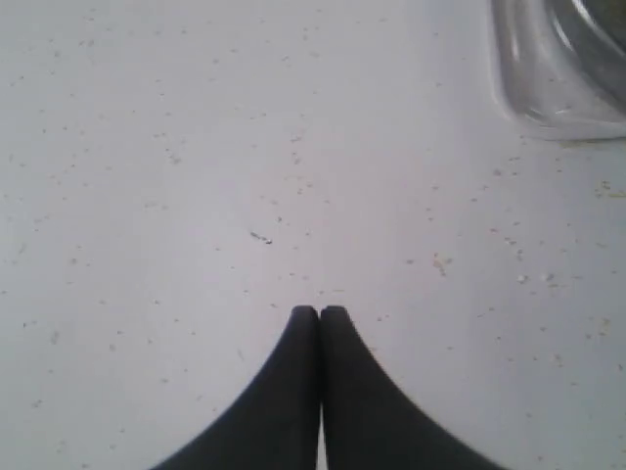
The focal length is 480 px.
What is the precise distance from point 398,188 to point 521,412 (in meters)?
0.134

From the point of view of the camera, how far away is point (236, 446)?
0.063 m

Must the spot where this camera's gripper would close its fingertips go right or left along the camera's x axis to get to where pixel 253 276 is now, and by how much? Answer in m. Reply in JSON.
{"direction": "left", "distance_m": 0.036}

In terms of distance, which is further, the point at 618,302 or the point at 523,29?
the point at 523,29

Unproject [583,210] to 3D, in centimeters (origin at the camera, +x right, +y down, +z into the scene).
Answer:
(14.5, -0.2, 26.0)

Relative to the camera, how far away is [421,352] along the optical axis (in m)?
0.265

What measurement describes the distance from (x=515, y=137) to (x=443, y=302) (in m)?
0.100

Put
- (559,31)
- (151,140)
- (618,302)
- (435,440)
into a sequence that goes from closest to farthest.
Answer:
(435,440)
(618,302)
(559,31)
(151,140)

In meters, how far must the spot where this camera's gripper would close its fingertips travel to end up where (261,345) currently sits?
0.170

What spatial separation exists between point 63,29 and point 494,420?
36.2cm

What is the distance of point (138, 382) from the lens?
11.44 inches

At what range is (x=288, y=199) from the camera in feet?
0.949

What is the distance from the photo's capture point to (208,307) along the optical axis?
0.289m

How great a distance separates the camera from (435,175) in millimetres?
276

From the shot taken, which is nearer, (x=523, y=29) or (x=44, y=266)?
(x=523, y=29)

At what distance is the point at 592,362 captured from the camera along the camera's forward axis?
25.0 cm

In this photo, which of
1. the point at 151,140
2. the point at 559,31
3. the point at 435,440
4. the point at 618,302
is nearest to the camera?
the point at 435,440

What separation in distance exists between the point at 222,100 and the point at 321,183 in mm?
84

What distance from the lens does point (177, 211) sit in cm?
30.0

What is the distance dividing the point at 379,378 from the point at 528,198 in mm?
215

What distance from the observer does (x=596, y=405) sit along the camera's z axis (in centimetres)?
24.7

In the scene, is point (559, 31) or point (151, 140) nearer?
point (559, 31)

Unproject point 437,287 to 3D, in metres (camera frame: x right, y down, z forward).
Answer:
(0.070, 0.041, 0.268)

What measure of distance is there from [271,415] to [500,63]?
0.261 m

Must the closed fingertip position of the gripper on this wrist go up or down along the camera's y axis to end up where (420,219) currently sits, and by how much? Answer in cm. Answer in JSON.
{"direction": "up", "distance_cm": 2.8}

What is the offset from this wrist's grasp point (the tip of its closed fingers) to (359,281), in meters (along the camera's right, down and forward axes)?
(0.026, 0.007, 0.156)

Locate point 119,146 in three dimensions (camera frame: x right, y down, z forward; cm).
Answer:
(-12.4, -4.3, 31.3)
